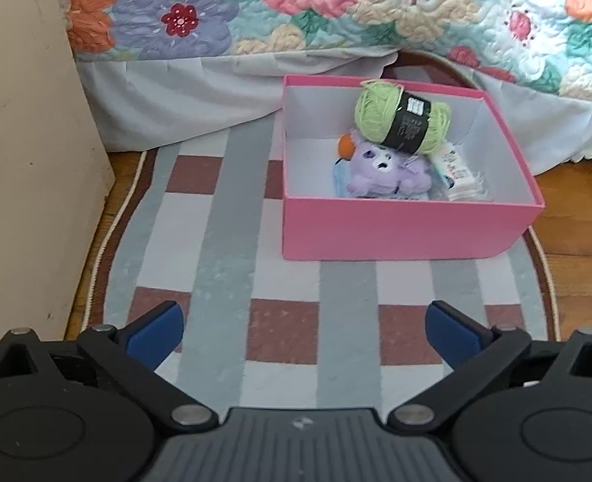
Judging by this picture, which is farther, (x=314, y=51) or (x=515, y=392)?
(x=314, y=51)

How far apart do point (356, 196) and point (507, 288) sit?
8.91 inches

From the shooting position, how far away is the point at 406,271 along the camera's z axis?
0.43m

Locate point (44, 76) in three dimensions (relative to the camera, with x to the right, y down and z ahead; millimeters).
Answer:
(-243, -154, 282)

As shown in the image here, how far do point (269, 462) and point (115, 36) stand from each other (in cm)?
48.3

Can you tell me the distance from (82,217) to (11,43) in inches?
8.81

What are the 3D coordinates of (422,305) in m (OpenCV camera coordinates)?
(0.142, 0.073, 0.408)

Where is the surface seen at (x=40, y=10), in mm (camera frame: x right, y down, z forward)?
(-238, -207, 243)

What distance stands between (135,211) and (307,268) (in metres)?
0.23

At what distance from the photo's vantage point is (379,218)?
36.1cm

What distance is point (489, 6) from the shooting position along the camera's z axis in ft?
1.18

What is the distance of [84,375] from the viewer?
3.28 inches

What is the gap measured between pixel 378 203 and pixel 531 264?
0.899ft

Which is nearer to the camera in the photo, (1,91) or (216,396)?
(1,91)

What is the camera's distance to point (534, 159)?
52.3cm

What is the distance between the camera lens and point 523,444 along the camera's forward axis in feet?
0.16

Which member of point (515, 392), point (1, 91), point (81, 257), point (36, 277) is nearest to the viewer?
point (515, 392)

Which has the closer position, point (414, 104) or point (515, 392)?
point (515, 392)

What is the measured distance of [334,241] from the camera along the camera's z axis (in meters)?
0.40

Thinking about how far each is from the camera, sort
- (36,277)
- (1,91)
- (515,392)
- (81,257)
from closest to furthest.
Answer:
(515,392), (1,91), (36,277), (81,257)

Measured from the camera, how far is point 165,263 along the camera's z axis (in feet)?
1.37

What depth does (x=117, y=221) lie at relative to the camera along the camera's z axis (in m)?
0.45

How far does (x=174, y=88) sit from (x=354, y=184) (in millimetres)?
274
